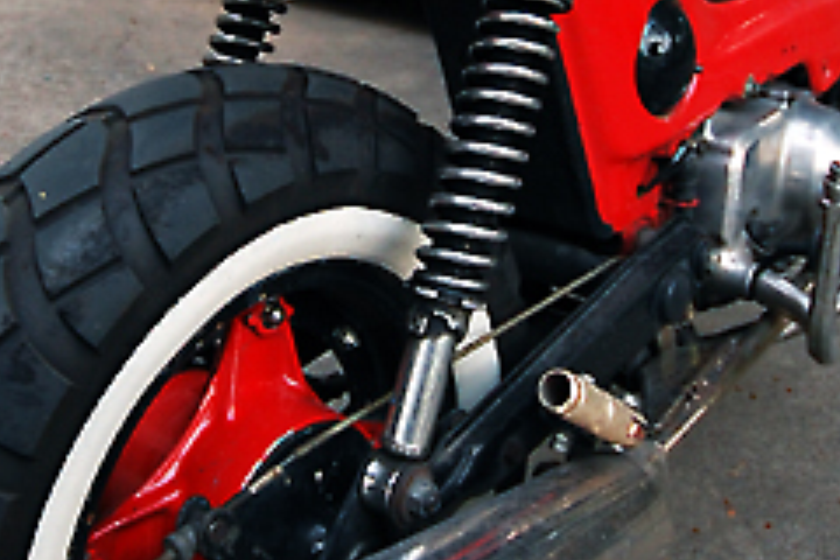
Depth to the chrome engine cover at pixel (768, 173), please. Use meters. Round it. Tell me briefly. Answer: Its depth is about 0.96 m.
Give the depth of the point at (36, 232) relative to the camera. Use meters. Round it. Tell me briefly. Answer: Close to 0.67 m.
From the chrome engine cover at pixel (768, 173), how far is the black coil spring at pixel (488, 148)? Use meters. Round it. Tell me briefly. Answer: Roughly 0.33 m in a straight line.
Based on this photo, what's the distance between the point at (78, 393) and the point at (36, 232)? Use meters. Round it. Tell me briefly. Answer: I get 0.08 m.
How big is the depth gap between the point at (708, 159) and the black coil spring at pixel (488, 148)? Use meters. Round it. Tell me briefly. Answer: by 0.23 m
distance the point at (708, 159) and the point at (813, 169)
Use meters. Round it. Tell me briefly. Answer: approx 0.07 m
